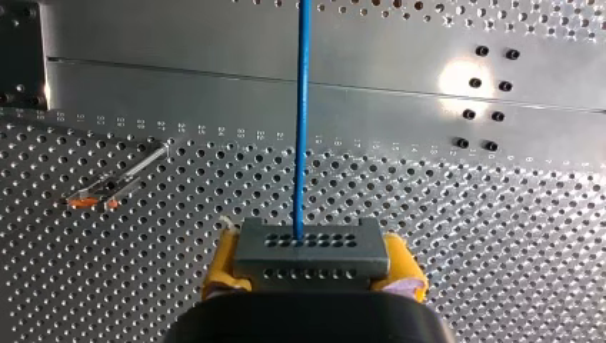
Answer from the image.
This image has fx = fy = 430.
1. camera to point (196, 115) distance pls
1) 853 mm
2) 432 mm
2
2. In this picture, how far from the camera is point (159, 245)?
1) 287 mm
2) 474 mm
2
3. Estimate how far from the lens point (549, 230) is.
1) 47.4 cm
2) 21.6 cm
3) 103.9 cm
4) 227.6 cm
1
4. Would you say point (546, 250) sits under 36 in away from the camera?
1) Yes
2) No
1
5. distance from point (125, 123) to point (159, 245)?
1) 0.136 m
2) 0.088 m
1
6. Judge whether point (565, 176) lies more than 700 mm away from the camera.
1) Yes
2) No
2
